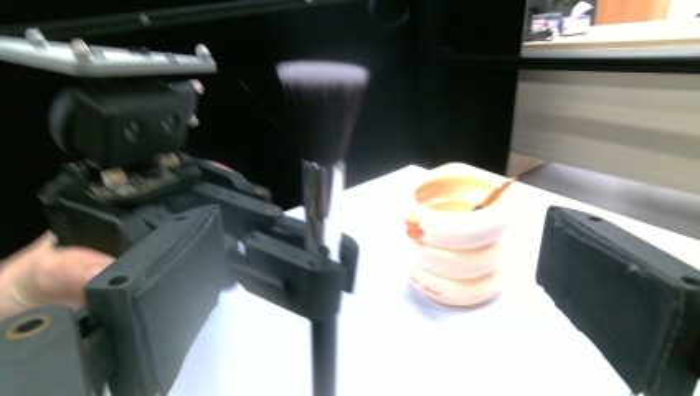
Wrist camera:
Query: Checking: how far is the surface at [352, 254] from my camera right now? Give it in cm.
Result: 14.3 centimetres.
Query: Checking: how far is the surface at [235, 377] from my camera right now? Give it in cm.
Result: 30.1 centimetres.
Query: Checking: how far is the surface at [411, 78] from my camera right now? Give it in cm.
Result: 149.6 centimetres.
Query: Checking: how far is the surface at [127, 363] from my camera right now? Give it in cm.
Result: 6.2 centimetres.
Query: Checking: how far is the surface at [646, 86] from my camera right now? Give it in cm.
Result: 120.2 centimetres.
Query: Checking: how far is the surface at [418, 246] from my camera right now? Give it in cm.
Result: 32.3 centimetres.
